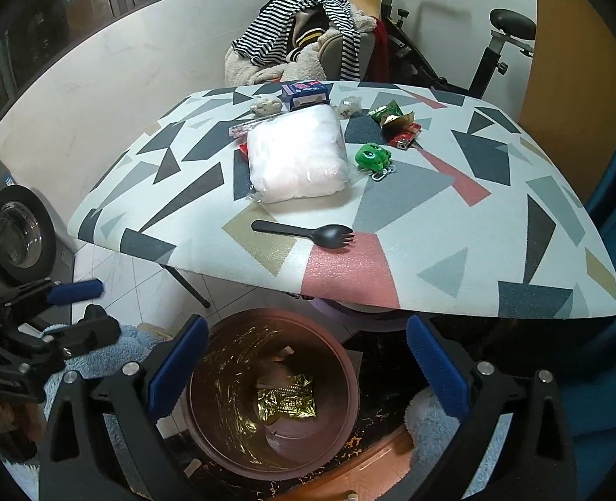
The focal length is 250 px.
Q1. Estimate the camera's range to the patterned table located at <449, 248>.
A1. 210 millimeters.

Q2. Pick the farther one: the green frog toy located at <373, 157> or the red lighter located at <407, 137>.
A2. The red lighter.

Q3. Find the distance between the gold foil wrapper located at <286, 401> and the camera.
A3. 477 millimeters.

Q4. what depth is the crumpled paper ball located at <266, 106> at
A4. 398 millimeters.

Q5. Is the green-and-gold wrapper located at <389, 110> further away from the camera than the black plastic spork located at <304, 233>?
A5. Yep.

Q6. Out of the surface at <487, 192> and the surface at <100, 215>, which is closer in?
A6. The surface at <487, 192>.

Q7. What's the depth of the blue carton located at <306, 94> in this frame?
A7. 398 millimeters.

